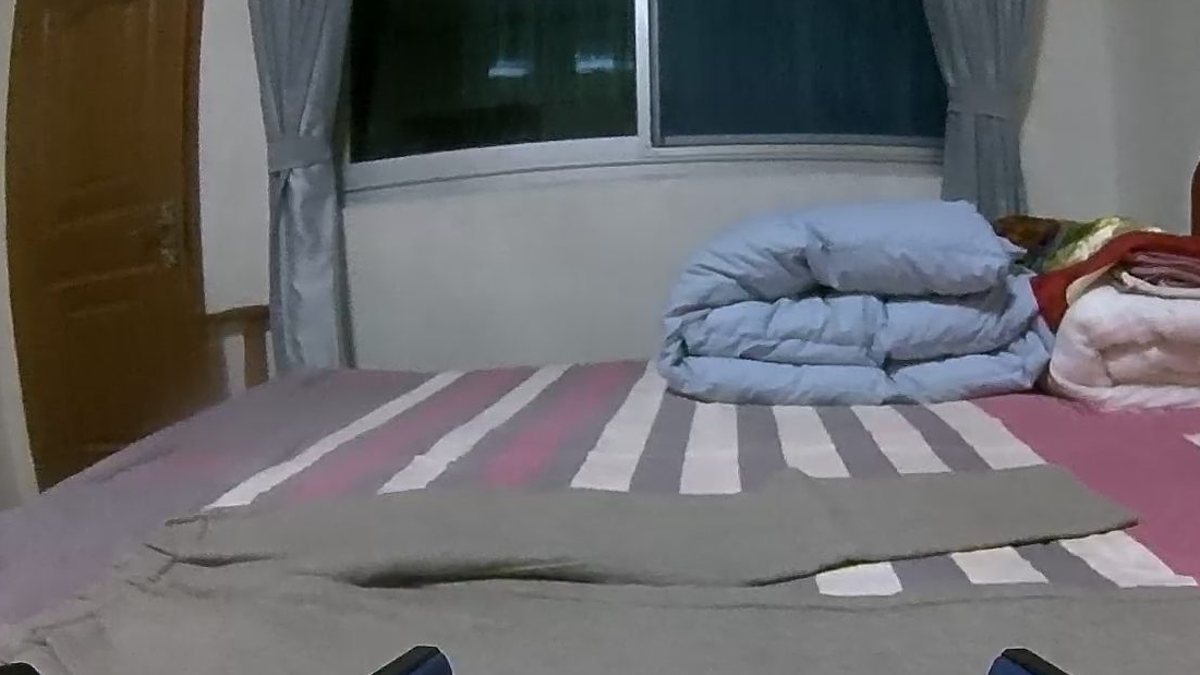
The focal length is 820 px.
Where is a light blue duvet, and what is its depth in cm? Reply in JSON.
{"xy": [864, 303], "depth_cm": 109.4}
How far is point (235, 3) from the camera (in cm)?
167.7
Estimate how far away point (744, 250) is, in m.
1.080
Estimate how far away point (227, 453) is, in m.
0.946
